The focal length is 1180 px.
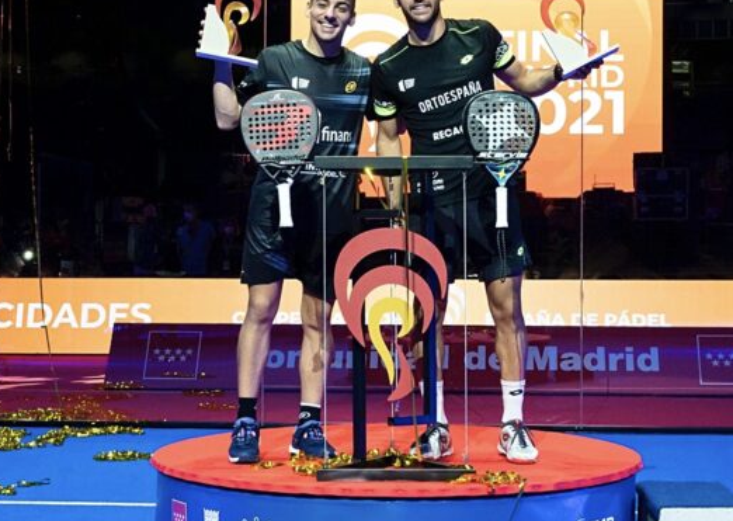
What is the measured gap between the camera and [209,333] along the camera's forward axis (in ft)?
23.8

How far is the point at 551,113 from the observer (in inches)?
273

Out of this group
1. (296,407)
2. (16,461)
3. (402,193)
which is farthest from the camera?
(296,407)

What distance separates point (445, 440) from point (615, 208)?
150 inches

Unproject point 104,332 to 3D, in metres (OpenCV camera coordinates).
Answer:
(-1.64, 0.45, 7.49)

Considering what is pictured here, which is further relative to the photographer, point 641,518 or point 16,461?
point 16,461

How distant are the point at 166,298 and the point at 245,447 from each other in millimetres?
3899

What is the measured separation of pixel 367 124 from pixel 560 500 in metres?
4.30

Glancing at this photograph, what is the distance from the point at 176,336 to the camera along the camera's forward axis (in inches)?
287

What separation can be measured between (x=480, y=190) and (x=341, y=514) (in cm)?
123

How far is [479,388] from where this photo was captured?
22.9ft

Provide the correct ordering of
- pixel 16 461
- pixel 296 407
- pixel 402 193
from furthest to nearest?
1. pixel 296 407
2. pixel 16 461
3. pixel 402 193

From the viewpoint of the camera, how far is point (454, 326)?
6.95 m

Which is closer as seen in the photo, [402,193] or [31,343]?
[402,193]

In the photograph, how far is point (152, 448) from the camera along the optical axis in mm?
5970

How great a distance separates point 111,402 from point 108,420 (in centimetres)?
42

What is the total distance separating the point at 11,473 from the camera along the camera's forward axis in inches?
207

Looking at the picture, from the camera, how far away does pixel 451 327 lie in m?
6.95

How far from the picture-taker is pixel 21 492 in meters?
4.79

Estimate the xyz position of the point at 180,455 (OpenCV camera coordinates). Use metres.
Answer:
(-0.59, 0.62, 3.78)

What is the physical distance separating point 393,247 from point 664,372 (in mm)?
3910

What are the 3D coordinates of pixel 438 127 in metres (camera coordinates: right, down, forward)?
(0.24, -0.43, 3.82)

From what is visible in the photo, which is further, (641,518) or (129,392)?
(129,392)
